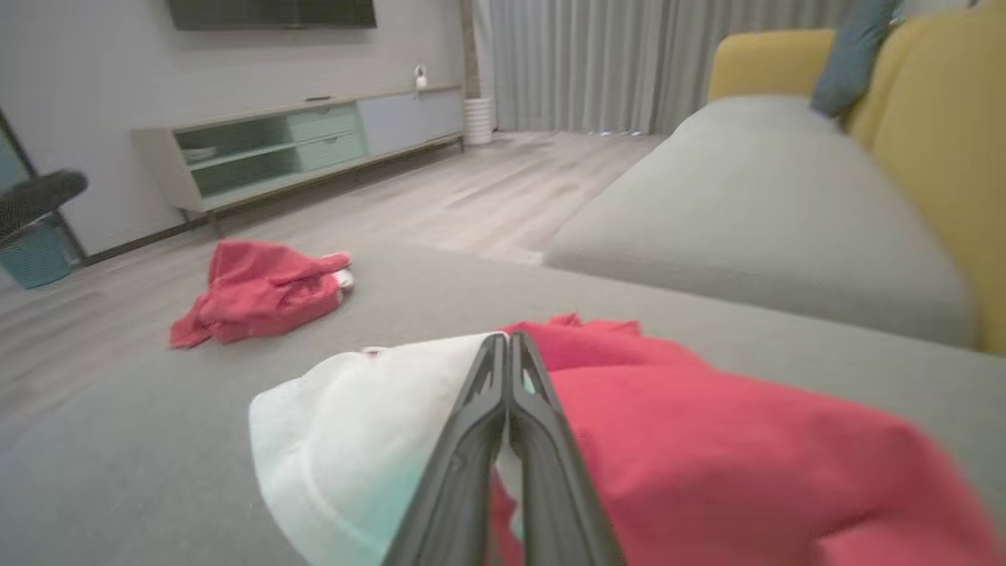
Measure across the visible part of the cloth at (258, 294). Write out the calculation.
Actual size ≈ 9.5 cm
Edge pixels: (252, 240), (264, 335)
Size in the image = √((264 - 252)² + (335 - 240)²) = 96 px
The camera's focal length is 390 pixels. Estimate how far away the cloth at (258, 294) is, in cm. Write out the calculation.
Distance = focal length × actual size / size in the image = 390 × 9.5 / 96 = 38.6 cm
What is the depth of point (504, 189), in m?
2.169
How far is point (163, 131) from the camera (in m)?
1.526
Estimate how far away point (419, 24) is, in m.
2.901
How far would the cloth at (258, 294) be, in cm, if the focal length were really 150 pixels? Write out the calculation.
Distance = focal length × actual size / size in the image = 150 × 9.5 / 96 = 14.8 cm
